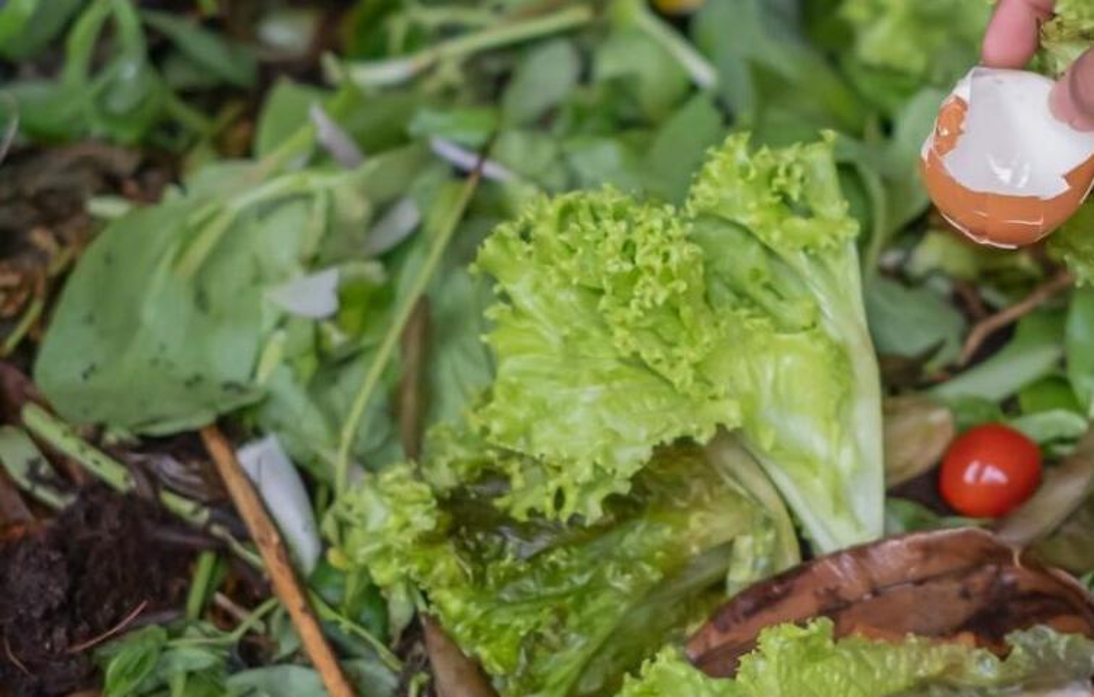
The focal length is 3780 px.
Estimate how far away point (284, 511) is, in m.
1.05
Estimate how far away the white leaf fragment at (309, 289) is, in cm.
107.4
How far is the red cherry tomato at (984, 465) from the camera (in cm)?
104.5
